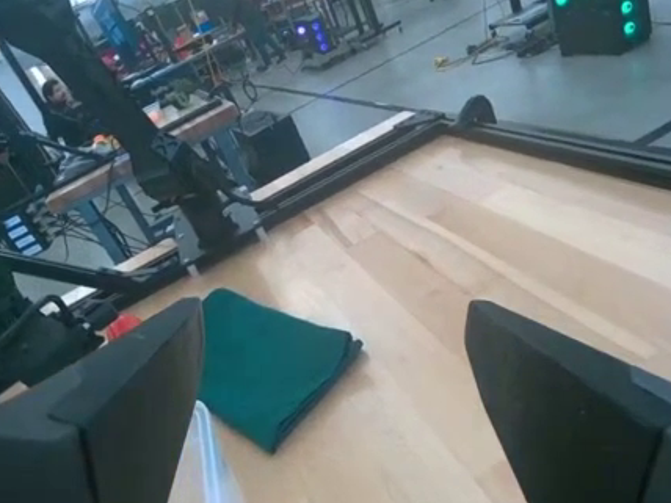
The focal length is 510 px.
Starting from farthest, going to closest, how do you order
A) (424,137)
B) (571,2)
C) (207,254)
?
(571,2)
(424,137)
(207,254)

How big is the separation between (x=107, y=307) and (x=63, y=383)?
0.663 metres

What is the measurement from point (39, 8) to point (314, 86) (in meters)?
4.022

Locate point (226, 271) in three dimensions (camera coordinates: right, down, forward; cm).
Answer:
(-14.4, 2.6, 65.7)

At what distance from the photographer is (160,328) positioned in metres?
0.083

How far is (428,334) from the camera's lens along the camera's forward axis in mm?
407

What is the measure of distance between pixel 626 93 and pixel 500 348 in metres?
2.862

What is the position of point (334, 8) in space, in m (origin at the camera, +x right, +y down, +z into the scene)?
(-0.015, -2.210, 4.550)

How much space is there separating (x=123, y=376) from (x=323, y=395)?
342 mm

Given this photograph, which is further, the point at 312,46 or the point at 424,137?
the point at 312,46

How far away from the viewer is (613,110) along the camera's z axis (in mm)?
2396

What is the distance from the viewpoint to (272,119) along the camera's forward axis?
103.98 inches

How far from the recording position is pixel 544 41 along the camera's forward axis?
348.7 centimetres

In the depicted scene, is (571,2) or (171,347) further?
(571,2)

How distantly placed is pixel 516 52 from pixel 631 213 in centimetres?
365.3

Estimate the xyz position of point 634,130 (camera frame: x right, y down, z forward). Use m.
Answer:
(1.235, -0.503, 2.181)

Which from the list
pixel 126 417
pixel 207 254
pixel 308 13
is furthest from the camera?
pixel 308 13

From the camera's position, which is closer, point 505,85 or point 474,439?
point 474,439

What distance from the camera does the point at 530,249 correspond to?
0.447 metres

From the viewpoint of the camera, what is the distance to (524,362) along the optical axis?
8.9 centimetres

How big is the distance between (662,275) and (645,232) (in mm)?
54

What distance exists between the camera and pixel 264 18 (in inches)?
169.26

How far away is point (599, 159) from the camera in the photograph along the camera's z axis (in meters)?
0.505
